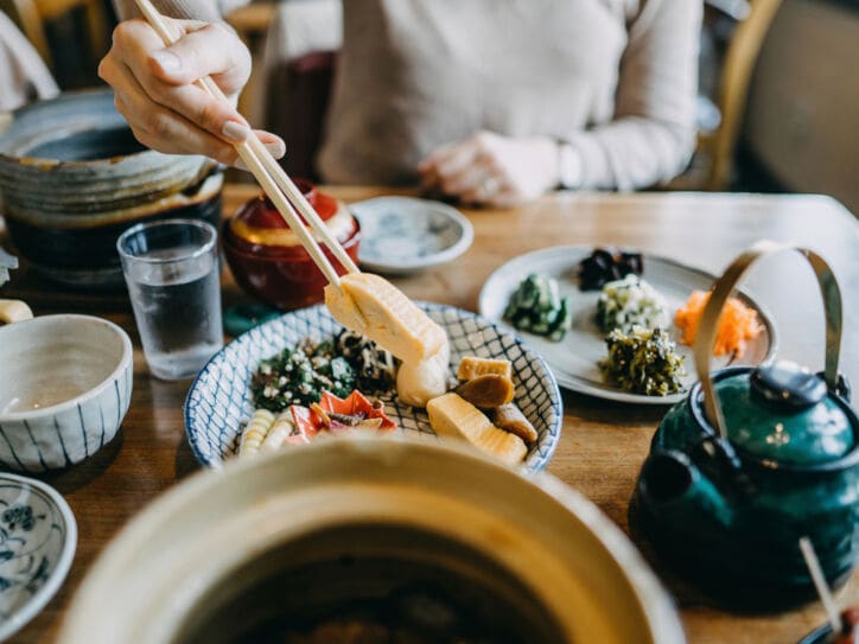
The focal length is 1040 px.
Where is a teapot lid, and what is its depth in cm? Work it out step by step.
Location: (786, 415)
Edge pixels: (716, 388), (854, 442)
Size in pixels = sqrt((854 - 716)^2 + (442 - 388)^2) = 148 px
True size: about 7.5 cm
Depth = focal length * true size / size in pixels = 1040 * 7.5 / 148 = 52.7 cm
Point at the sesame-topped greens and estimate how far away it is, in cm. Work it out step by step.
Location: (322, 371)
Edge pixels: (250, 386), (393, 358)
Size in pixels = sqrt((393 - 250)^2 + (386 - 358)^2) = 146 px
True size: about 9.5 cm
Depth = focal length * true size / size in pixels = 1040 * 9.5 / 146 = 67.7 cm
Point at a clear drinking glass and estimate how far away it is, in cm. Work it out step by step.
Location: (175, 293)
Edge pixels: (165, 220), (185, 377)
Size in pixels = sqrt((185 - 165)^2 + (377 - 220)^2) = 158 px
True size: about 10.7 cm
Depth = focal length * true size / size in pixels = 1040 * 10.7 / 158 = 70.4 cm
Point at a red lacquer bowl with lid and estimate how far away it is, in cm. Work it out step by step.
Location: (284, 250)
Edge pixels: (230, 266), (360, 227)
Size in pixels = sqrt((360 - 230)^2 + (266 - 227)^2) = 136 px
True size: about 9.6 cm
Depth = focal length * true size / size in pixels = 1040 * 9.6 / 136 = 73.4 cm
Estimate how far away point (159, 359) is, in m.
0.695
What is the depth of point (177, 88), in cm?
65.9
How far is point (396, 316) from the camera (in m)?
0.627
